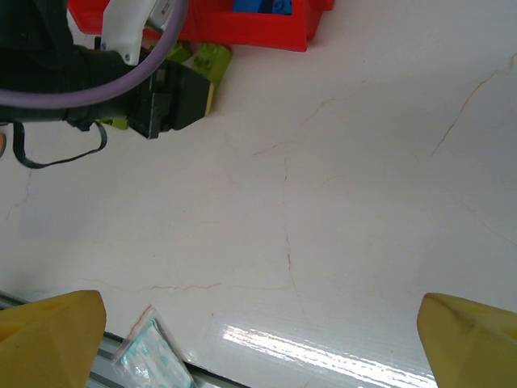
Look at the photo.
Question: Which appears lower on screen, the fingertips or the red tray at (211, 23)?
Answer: the fingertips

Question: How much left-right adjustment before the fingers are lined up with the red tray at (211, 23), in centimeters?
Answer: left 4.9 cm

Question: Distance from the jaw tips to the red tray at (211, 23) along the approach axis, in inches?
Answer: approximately 11.0 in

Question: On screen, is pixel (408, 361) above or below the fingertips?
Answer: below

